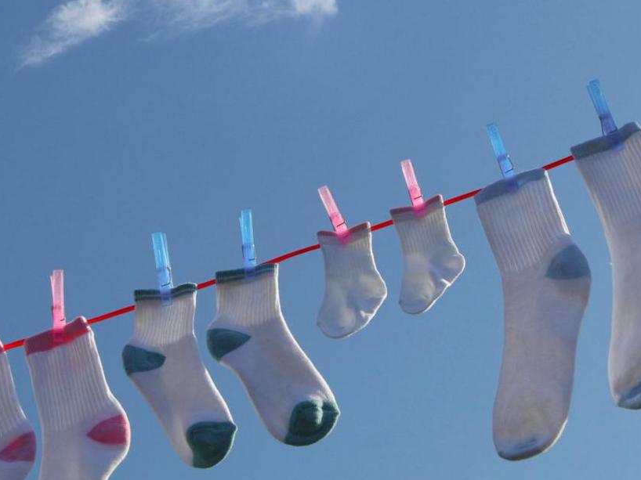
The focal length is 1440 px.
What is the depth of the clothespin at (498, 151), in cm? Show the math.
Edges: (489, 123), (510, 177)
Actual size ~ 15.8 cm
Size in the image = sqrt((510 - 489)**2 + (177 - 123)**2) = 58 px
Distance from the camera = focal length * actual size / size in the image = 1440 * 15.8 / 58 = 392.3 cm
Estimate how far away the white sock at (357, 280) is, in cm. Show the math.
Edges: (352, 227), (352, 334)
Actual size ~ 31.0 cm
Size in the image = 334 - 227 = 107 px
Distance from the camera = focal length * actual size / size in the image = 1440 * 31.0 / 107 = 417.2 cm
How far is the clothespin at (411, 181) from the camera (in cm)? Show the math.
Edges: (405, 159), (419, 209)
Actual size ~ 14.7 cm
Size in the image = sqrt((419 - 405)**2 + (209 - 159)**2) = 52 px
Distance from the camera = focal length * actual size / size in the image = 1440 * 14.7 / 52 = 407.1 cm
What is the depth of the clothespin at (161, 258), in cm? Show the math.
Edges: (157, 231), (165, 292)
Actual size ~ 17.6 cm
Size in the image = sqrt((165 - 157)**2 + (292 - 231)**2) = 62 px
Distance from the camera = focal length * actual size / size in the image = 1440 * 17.6 / 62 = 408.8 cm
